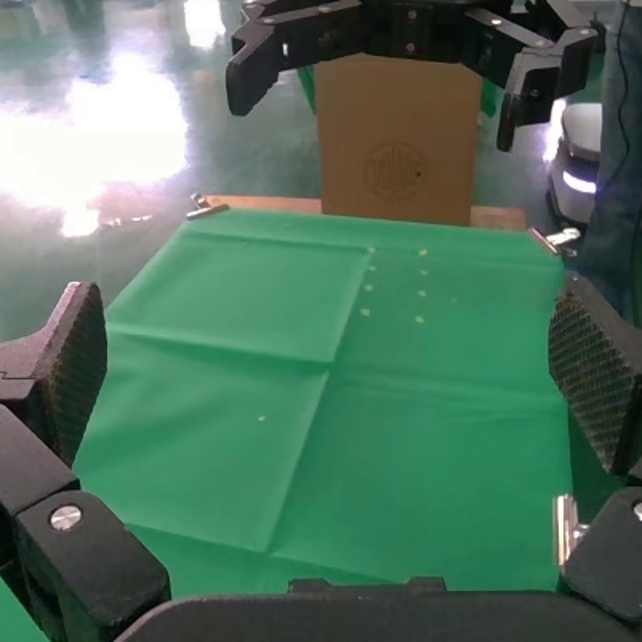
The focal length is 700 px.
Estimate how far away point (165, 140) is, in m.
3.094
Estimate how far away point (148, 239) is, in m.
2.429
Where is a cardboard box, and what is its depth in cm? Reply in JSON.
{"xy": [396, 104], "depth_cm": 157.0}
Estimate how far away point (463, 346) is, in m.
0.855
